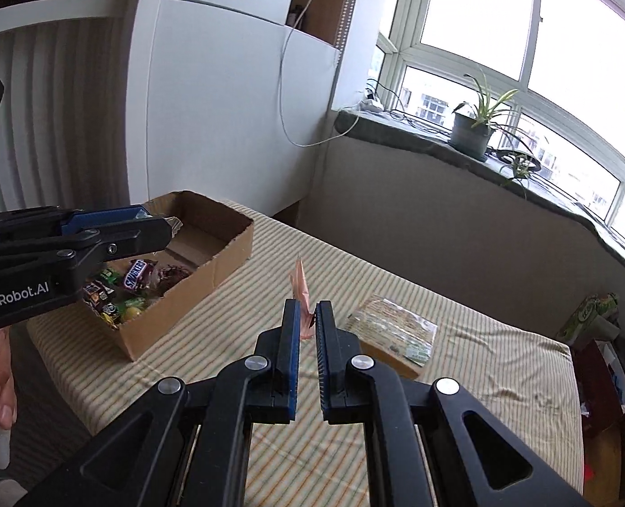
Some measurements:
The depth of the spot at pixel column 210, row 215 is 422 mm.
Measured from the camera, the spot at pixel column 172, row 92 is 322 mm away.
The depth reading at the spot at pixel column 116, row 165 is 326 mm.
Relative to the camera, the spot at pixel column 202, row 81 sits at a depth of 359 mm.
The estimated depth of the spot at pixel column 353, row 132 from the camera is 777 mm.
